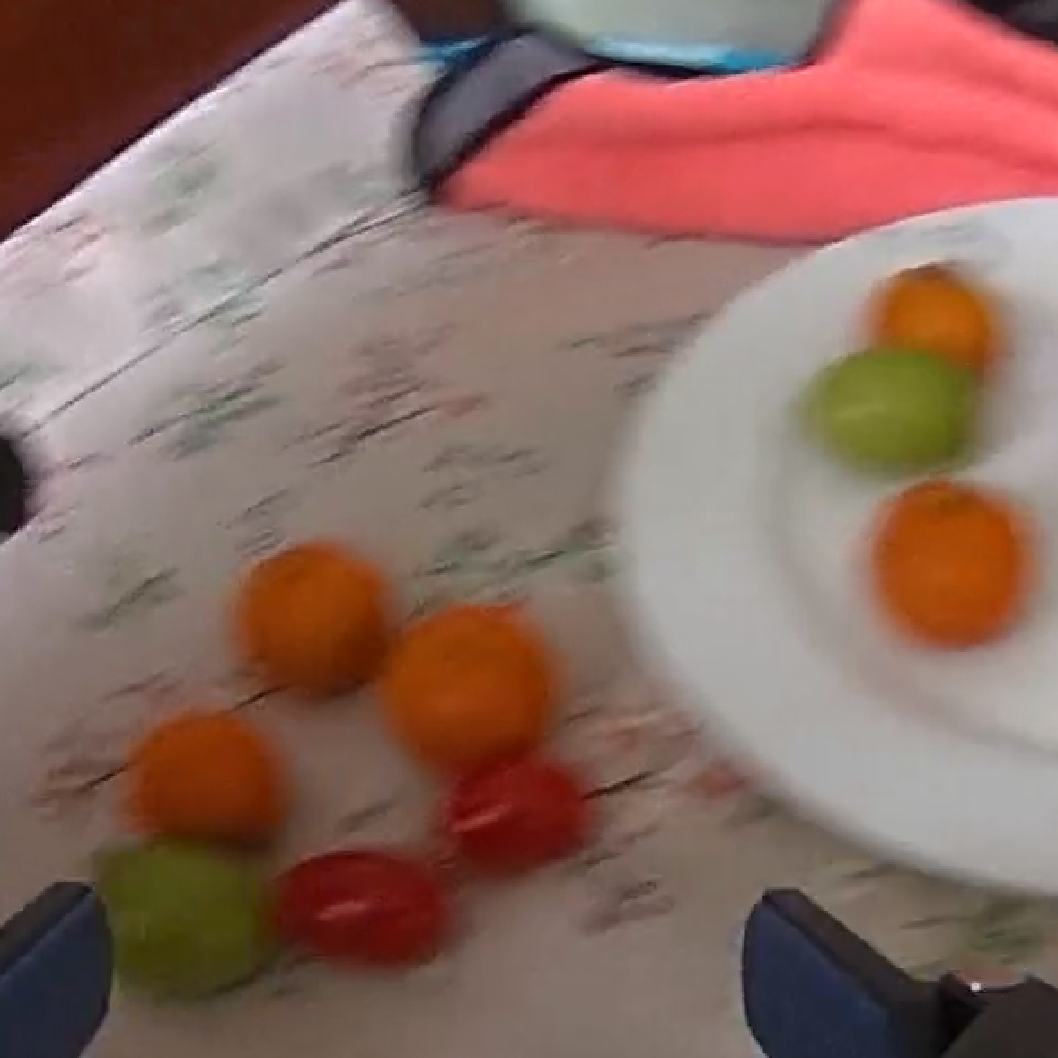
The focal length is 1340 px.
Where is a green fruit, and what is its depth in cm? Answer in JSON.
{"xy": [182, 916], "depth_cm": 22.1}
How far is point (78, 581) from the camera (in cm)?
32.8
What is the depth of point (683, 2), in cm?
47.6
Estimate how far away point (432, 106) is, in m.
0.44
